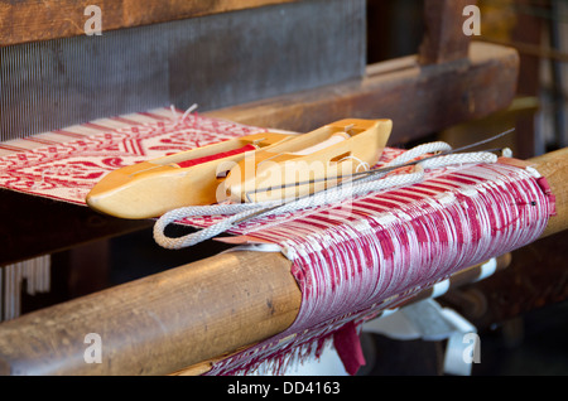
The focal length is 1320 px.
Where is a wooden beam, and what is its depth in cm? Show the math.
Position in the image: (393, 92)
Edges: (208, 115), (516, 77)
Apparent size = √((516 - 208)² + (115 - 77)²) = 310 px
Actual size ≈ 48.8 cm
Depth = focal length · actual size / apparent size = 1320 · 48.8 / 310 = 207.8 cm
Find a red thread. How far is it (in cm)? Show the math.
Position in the image: (216, 156)
Edges: (178, 165), (255, 146)
Apparent size = √((255 - 178)² + (165 - 146)²) = 79 px
Actual size ≈ 8.3 cm
Depth = focal length · actual size / apparent size = 1320 · 8.3 / 79 = 138.7 cm
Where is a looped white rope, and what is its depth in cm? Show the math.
Position in the image: (313, 199)
Edges: (154, 237), (492, 154)
Apparent size = √((492 - 154)² + (237 - 154)²) = 348 px
Actual size ≈ 35.3 cm
Depth = focal length · actual size / apparent size = 1320 · 35.3 / 348 = 133.9 cm
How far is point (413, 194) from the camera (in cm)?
135.5
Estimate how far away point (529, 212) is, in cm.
138.1
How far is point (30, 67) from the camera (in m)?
1.595
